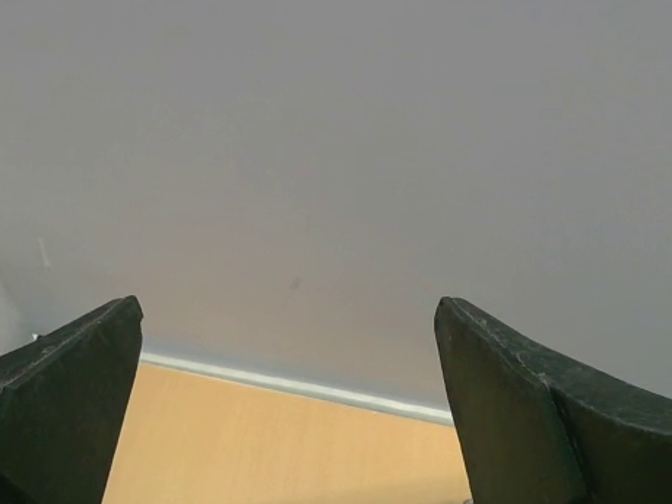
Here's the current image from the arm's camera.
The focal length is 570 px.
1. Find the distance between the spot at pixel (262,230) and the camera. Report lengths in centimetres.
About 33.0 cm.
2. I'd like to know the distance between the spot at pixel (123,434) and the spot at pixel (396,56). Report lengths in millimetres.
Best guess: 330 mm.
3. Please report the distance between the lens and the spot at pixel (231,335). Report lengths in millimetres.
It's roughly 428 mm from the lens.
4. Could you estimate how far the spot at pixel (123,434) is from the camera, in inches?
Around 16.2 in.
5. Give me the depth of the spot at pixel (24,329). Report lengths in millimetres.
It's about 454 mm away.
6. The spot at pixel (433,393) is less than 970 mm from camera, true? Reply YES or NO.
YES
